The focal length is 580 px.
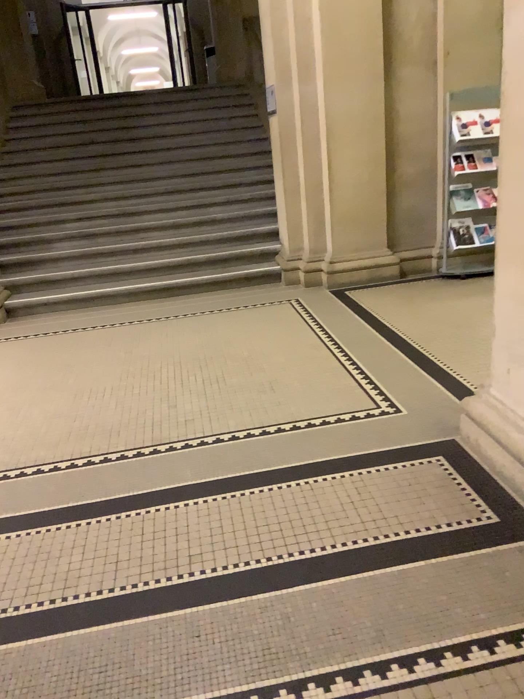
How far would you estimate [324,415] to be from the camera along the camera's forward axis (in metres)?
3.05

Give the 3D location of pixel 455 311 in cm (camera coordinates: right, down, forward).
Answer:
(151, -24, 450)

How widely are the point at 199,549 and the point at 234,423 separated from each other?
0.99 meters

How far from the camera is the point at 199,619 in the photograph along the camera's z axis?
1.82 m

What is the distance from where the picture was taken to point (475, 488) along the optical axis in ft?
7.55

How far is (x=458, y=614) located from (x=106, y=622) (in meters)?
1.09

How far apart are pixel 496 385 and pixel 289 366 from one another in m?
1.53

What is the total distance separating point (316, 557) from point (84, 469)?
128cm

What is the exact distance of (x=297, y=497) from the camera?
7.86 ft

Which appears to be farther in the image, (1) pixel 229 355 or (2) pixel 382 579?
(1) pixel 229 355

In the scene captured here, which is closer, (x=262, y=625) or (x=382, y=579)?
(x=262, y=625)

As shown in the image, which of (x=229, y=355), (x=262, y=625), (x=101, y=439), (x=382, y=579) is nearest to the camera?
(x=262, y=625)

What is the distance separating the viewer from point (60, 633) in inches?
72.0

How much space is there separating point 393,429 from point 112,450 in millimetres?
1406

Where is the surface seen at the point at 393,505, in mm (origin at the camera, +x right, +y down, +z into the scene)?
(518, 640, 2270)

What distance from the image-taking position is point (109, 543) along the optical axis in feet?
7.29

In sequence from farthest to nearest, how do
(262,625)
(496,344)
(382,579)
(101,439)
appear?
(101,439) → (496,344) → (382,579) → (262,625)

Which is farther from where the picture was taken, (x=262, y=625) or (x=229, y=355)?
(x=229, y=355)

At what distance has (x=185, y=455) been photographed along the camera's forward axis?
9.20ft

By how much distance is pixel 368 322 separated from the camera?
4426 mm

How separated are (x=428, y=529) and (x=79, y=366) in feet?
9.26

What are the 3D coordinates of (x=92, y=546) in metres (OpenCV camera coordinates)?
(-0.64, 0.78, 2.21)

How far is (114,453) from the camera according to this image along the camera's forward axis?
114 inches
